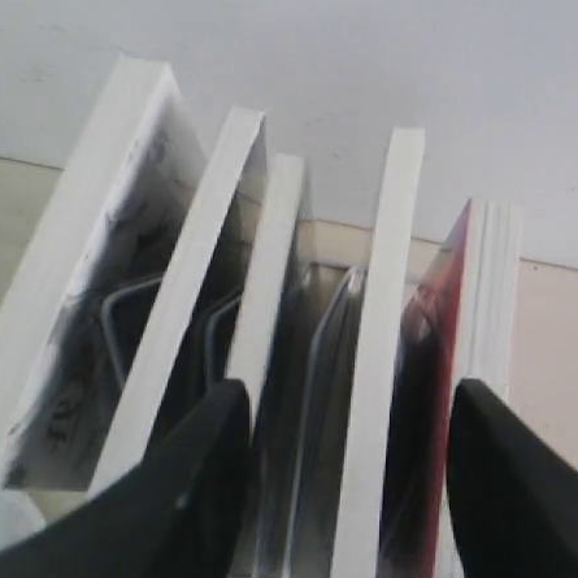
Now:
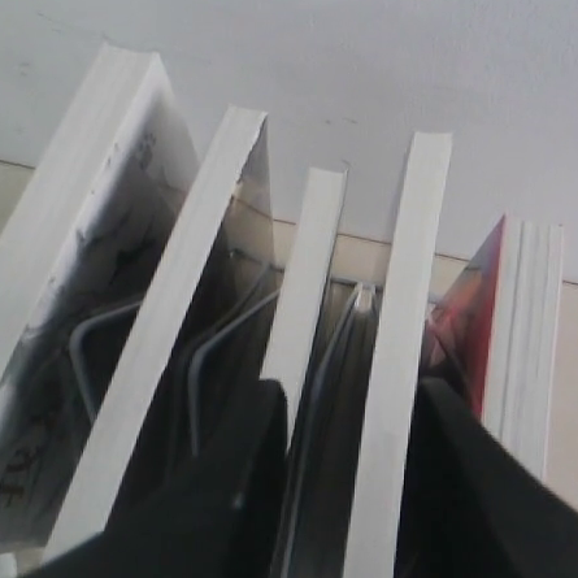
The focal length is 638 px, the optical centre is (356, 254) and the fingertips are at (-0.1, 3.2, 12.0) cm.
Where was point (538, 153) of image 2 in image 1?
[506, 144]
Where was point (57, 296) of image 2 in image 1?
[91, 270]
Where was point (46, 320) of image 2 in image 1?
[83, 289]
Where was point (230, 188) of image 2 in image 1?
[234, 184]
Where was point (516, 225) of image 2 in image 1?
[480, 208]
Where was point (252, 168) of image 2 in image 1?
[253, 164]
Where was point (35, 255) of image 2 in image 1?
[71, 236]
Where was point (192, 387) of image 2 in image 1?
[208, 345]
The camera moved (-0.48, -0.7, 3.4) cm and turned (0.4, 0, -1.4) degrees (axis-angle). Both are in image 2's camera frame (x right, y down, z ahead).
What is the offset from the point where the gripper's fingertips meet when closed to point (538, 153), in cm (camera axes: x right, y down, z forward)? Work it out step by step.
Match in image 1: (506, 144)
Lens distortion: small
Corrected for the turn = (506, 144) rotated by (-0.4, 0, 1.4) degrees = (508, 152)
Disparity in x = 508 - 538 = -30 px
Pixels from centre = 508 - 356 = 152 px
Depth = (focal length · move right - pixels from centre · move ahead) / disparity = (638 · (-0.48) - 152 · 3.4) / (-30) = (-306.24 - 516.8) / (-30) = -823.04 / (-30) = 27.4 cm
Right of the camera = (x - centre x) · depth / focal length = (538 - 356) · 27.4 / 638 = 7.8 cm
Down from the camera = (y - centre y) · depth / focal length = (153 - 254) · 27.4 / 638 = -4.3 cm
From the fingertips = (right, down, depth) - fingertips = (7.8, -4.3, 27.4) - (-0.1, 3.2, 12.0) = (7.9, -7.5, 15.4) cm
Between the fingers? no
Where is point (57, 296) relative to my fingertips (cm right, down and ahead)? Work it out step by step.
Match in image 1: (91, 270)
Lens distortion: small
Corrected for the turn = (91, 270) rotated by (-0.4, 0, 1.4) degrees = (91, 268)
Disparity in x = 91 - 57 = 34 px
Pixels from centre = 91 - 356 = -265 px
Depth = (focal length · move right - pixels from centre · move ahead) / disparity = (638 · (-0.48) - (-265) · 3.4) / 34 = (-306.24 - (-901)) / 34 = 594.76 / 34 = 17.5 cm
Right of the camera = (x - centre x) · depth / focal length = (57 - 356) · 17.5 / 638 = -8.2 cm
Down from the camera = (y - centre y) · depth / focal length = (296 - 254) · 17.5 / 638 = 1.2 cm
From the fingertips = (right, down, depth) - fingertips = (-8.2, 1.2, 17.5) - (-0.1, 3.2, 12.0) = (-8.1, -2.0, 5.5) cm
Between the fingers? no
